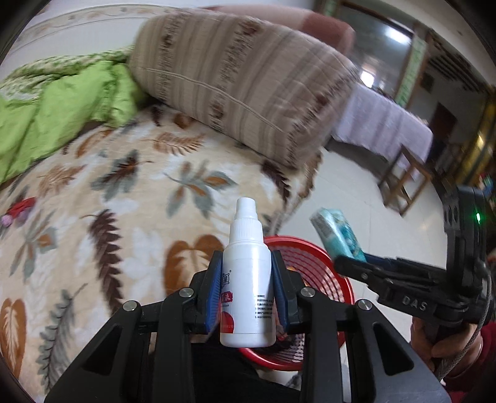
Side to side, the width of the white plastic bottle located at 247,293 is about 2.7 centimeters.
